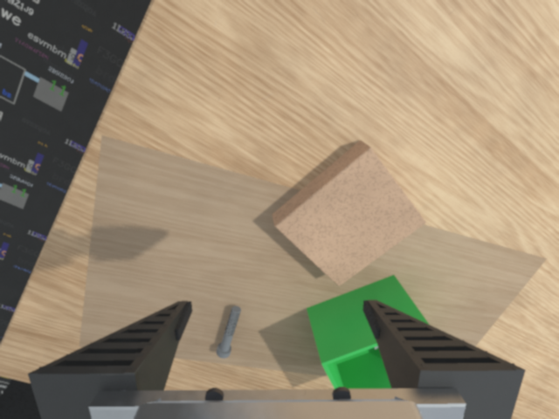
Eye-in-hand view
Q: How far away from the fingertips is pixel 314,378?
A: approximately 12.0 in
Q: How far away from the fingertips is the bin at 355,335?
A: approximately 7.0 in
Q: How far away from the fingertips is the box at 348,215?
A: approximately 5.6 in
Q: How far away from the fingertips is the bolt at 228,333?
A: approximately 8.2 in
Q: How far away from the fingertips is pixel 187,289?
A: approximately 7.5 in
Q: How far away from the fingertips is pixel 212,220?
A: approximately 6.0 in
